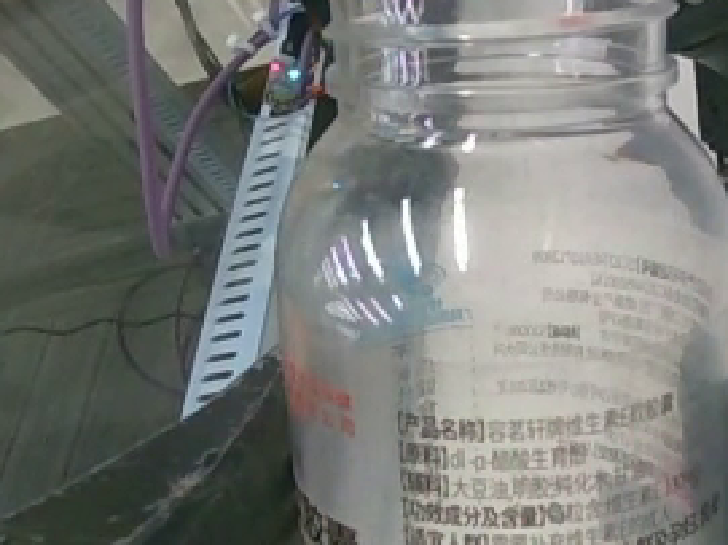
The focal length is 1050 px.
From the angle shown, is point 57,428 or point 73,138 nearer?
point 57,428

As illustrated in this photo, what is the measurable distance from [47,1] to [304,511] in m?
0.858

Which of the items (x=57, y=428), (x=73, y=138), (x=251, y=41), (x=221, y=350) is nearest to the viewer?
(x=221, y=350)

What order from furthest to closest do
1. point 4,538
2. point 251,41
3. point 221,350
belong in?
point 251,41 > point 221,350 > point 4,538

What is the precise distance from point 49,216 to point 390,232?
664 millimetres

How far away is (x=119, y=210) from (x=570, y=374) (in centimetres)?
63.6

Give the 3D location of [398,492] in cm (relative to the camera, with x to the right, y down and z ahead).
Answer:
(0.4, 2.1, 10.3)

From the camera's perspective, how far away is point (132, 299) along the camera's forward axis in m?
0.662

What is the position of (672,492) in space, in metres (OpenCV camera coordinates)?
(0.031, 0.022, 0.103)

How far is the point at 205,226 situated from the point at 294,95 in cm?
9.5

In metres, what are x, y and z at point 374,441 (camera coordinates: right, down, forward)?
(0.001, 0.016, 0.103)

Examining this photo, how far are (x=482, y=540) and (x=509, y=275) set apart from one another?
1.04 inches

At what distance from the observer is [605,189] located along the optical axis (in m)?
0.097

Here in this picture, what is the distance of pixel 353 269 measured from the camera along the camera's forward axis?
0.335 ft

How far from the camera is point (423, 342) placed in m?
0.099

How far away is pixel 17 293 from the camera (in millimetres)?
696

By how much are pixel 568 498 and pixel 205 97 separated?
1.903ft

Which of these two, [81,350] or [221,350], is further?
[81,350]

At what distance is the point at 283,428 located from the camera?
0.378 feet

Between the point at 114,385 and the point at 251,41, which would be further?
the point at 251,41

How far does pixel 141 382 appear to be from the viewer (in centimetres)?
62.6

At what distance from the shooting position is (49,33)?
2.844ft

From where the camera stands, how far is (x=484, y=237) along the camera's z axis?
96 mm
